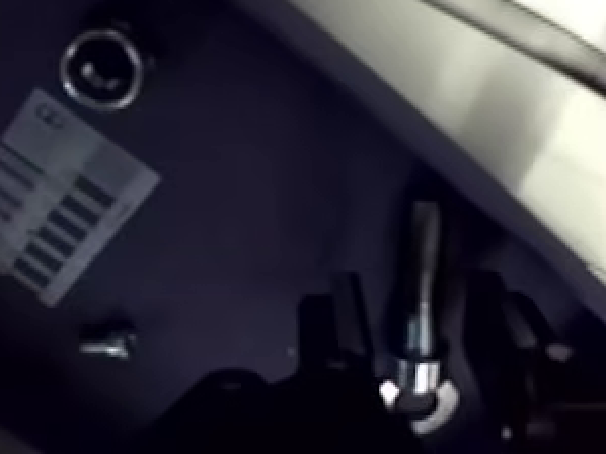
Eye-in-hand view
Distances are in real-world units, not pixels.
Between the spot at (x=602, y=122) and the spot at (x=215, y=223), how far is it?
roughly 9.7cm
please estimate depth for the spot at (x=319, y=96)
Roughly 16.9cm from the viewpoint.
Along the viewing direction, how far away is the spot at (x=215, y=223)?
It's about 18.4cm away.
